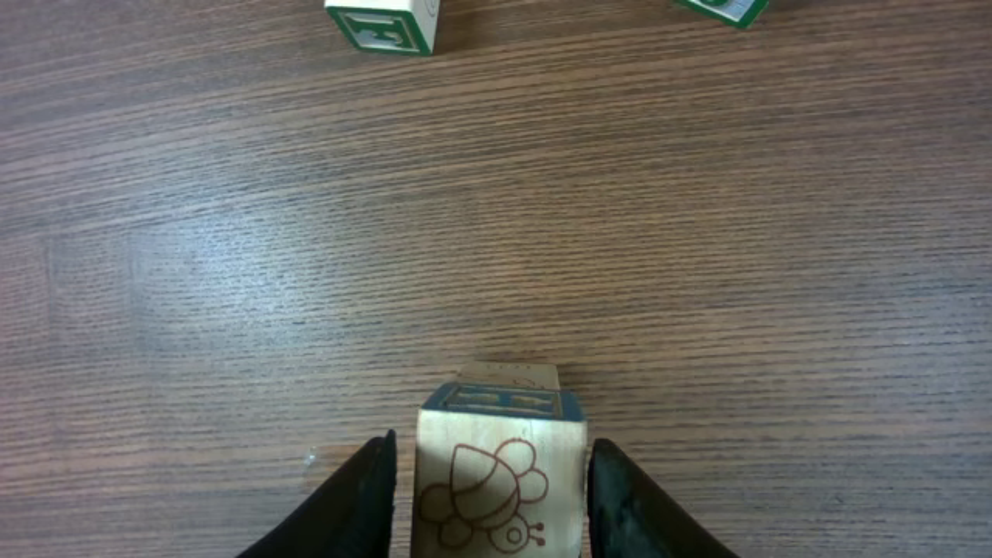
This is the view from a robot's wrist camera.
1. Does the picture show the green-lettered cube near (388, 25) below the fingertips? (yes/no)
No.
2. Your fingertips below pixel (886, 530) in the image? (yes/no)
No.
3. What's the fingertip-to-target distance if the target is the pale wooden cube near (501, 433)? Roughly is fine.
Approx. 1 centimetre.
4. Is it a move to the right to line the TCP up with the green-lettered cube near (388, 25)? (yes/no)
No.
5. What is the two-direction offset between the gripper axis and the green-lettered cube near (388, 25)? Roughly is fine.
You'd move 4 centimetres left and 8 centimetres up.
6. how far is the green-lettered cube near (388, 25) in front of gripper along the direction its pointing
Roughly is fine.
Approx. 12 centimetres.
